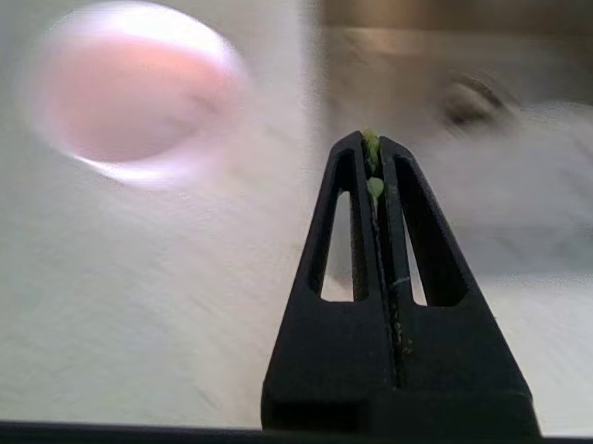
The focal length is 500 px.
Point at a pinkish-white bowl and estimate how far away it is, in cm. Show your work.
Location: (132, 90)
Edges: (94, 168), (179, 11)
Apparent size = √((179 - 94)² + (168 - 11)²) = 179 px
Physical size ≈ 12.7 cm
Distance = focal length · physical size / apparent size = 500 · 12.7 / 179 = 35.5 cm
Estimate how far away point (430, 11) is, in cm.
67.5
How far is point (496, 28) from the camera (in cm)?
71.1
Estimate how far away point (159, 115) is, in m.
0.350
